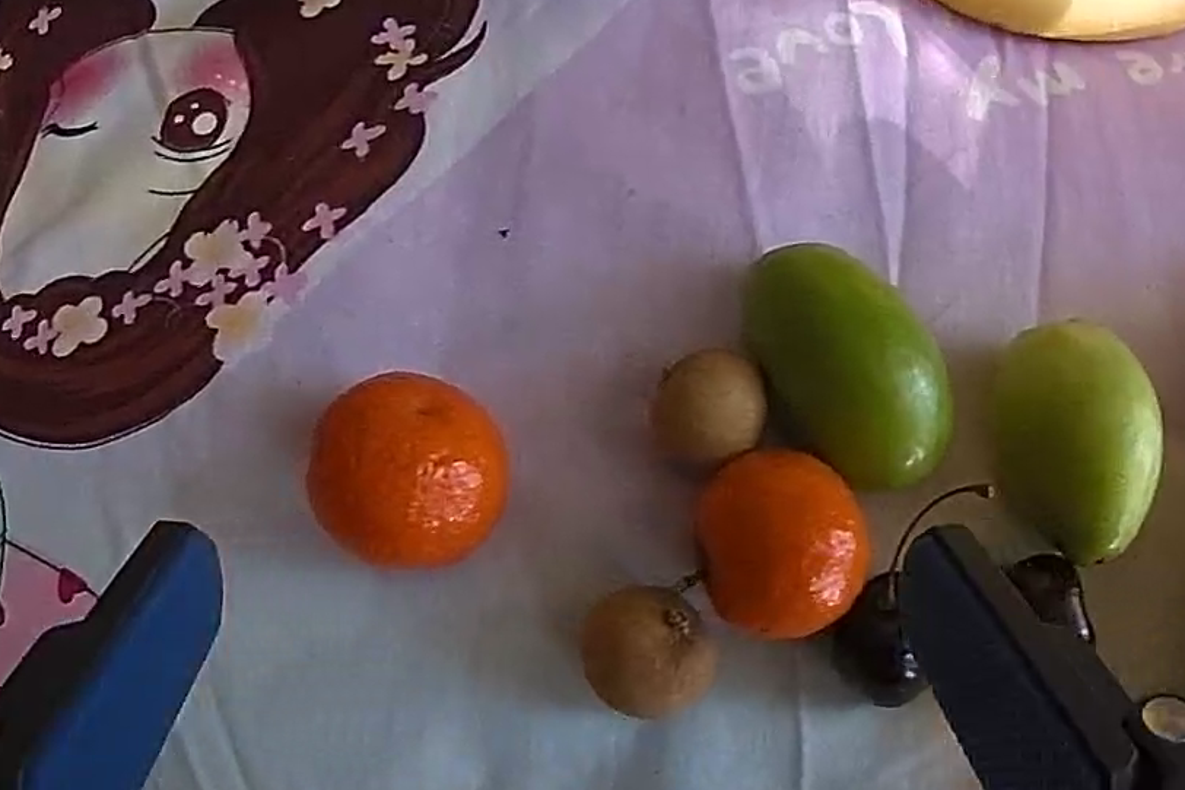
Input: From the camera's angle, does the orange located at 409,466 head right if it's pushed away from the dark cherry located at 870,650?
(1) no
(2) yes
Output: 1
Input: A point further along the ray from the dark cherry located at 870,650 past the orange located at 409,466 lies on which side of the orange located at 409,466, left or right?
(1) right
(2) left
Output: 2
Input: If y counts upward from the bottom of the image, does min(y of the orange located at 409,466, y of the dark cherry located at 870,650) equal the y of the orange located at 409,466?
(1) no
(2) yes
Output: 1
